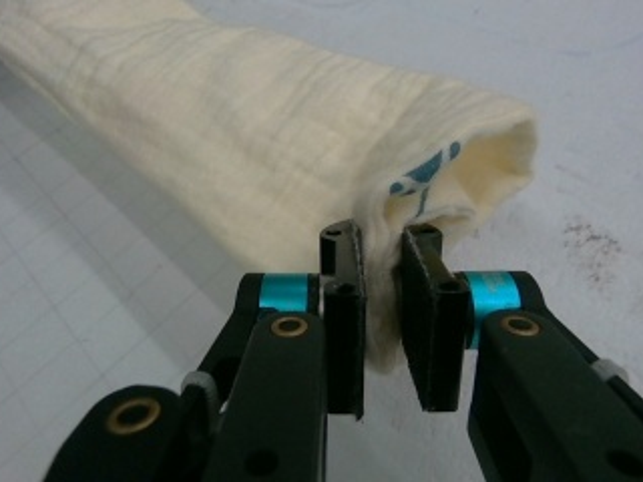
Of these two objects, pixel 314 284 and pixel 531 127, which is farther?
pixel 531 127

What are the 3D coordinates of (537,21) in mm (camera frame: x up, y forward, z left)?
(109, 212, -107)

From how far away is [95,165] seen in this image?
0.676ft

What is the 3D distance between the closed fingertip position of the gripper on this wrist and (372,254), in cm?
1.6

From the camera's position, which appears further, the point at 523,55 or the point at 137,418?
the point at 523,55

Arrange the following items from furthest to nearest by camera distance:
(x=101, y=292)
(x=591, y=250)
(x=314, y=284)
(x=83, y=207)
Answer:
(x=83, y=207) > (x=101, y=292) > (x=591, y=250) > (x=314, y=284)

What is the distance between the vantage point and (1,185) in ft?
0.688

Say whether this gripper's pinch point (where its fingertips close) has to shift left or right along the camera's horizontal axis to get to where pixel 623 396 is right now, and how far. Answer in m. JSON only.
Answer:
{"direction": "right", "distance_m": 0.031}

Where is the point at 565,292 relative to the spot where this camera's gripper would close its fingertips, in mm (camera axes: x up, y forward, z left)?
(-10, 22, -65)

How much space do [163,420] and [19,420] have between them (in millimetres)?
123

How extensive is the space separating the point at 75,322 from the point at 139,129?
73mm

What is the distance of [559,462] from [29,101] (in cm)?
29.4

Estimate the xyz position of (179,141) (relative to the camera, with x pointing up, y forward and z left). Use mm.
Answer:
(32, 141, 45)

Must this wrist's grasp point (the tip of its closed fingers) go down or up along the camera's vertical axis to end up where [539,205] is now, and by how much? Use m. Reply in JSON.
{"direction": "up", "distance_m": 0.019}

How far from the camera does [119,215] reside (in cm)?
18.5

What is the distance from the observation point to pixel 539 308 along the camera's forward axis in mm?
76

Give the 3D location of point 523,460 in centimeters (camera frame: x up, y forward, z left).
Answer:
(-2.9, 5.7, -2.7)

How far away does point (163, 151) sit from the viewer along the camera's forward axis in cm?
14.5

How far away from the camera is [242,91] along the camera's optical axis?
14.0cm

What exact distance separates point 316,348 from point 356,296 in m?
0.014

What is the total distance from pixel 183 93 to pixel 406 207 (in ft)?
0.311

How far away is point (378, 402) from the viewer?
0.126 m

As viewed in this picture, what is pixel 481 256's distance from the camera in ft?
0.479

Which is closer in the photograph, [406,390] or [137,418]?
[137,418]

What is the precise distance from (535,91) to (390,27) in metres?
0.086

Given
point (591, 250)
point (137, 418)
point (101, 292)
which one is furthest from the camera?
point (101, 292)

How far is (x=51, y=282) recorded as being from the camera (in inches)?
6.75
